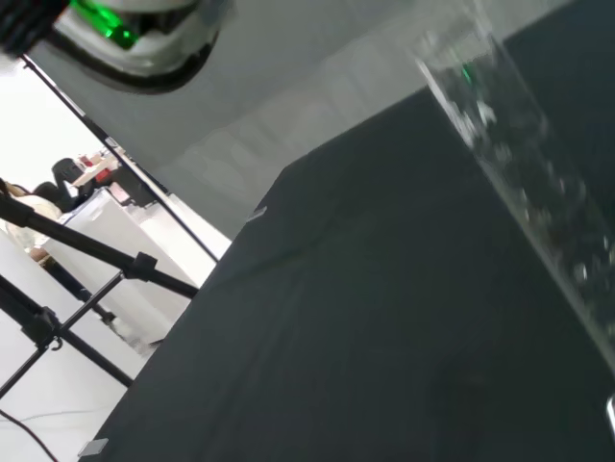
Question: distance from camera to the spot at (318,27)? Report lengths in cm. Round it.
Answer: 174cm.

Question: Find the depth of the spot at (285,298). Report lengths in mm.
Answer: 634mm.

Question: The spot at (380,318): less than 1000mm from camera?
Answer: Yes.

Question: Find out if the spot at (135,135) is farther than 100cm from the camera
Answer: Yes.

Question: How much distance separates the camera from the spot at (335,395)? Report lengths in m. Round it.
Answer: 0.45m.

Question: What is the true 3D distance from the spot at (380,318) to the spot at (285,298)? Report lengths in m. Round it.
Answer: 0.17m.

